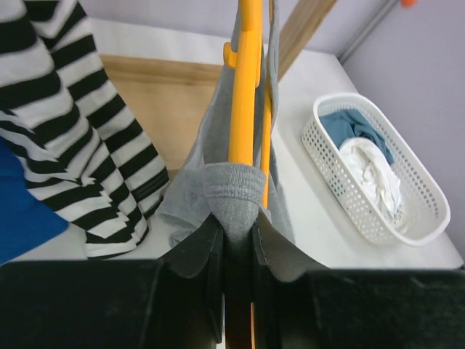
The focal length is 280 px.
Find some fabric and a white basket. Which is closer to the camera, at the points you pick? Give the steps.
Fabric: pixel (92, 166), depth ≈ 31.7 cm
White basket: pixel (425, 203), depth ≈ 64.4 cm
Compare the depths: 31.7 < 64.4
Closer: fabric
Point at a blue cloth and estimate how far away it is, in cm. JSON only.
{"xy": [343, 125], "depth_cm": 67.7}
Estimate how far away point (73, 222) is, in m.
0.336
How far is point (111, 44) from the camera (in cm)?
56.9
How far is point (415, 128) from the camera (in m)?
0.788
